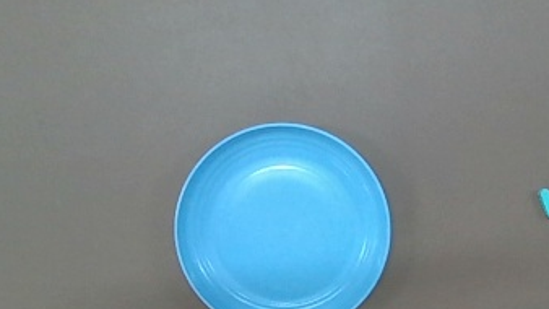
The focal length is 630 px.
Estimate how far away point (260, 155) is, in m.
0.579
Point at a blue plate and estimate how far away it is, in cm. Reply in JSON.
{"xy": [283, 215], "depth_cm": 59.1}
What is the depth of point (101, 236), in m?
0.595
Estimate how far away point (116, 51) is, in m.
0.568
